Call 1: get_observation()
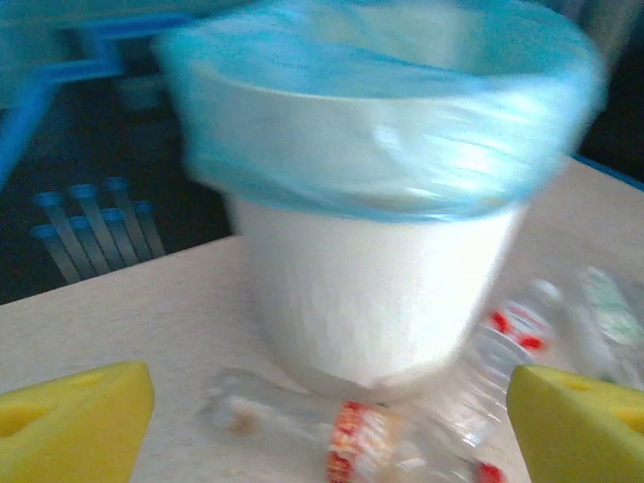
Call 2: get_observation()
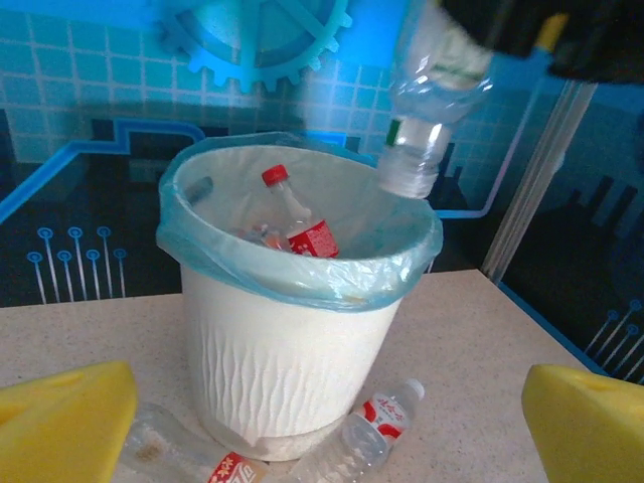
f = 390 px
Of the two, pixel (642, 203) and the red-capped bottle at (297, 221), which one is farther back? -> Pixel (642, 203)
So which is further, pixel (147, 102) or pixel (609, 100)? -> Pixel (609, 100)
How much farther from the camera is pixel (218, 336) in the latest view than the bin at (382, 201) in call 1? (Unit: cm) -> 15.7 cm
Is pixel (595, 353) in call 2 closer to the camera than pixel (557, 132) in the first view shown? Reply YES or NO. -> NO
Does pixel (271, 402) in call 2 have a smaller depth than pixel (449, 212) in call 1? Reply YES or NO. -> NO
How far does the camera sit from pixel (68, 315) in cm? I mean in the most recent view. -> 58.8 cm
